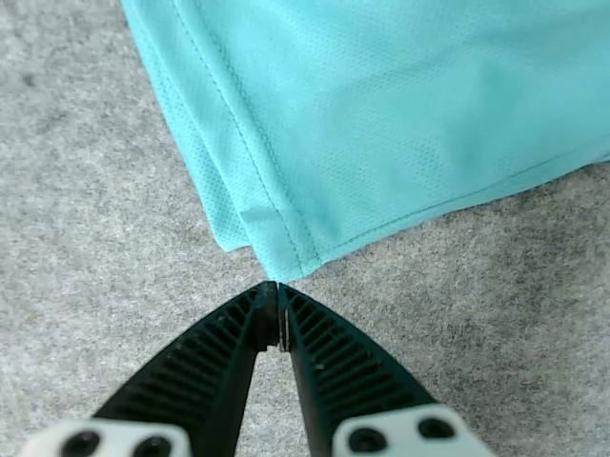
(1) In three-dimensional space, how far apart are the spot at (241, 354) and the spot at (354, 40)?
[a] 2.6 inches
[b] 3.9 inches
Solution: [b]
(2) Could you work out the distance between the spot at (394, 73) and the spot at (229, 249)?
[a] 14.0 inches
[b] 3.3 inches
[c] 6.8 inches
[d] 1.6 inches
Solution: [b]
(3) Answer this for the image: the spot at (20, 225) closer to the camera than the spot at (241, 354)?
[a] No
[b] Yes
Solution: [a]
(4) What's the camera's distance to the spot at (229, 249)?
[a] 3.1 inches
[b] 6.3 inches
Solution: [b]
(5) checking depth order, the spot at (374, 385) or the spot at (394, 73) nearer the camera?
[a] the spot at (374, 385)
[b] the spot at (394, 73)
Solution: [a]
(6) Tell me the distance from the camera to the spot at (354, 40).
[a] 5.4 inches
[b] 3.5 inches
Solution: [a]
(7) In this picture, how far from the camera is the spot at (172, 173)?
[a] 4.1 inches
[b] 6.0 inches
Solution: [b]
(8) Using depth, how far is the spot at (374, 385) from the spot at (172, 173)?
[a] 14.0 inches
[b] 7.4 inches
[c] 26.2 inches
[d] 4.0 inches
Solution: [d]
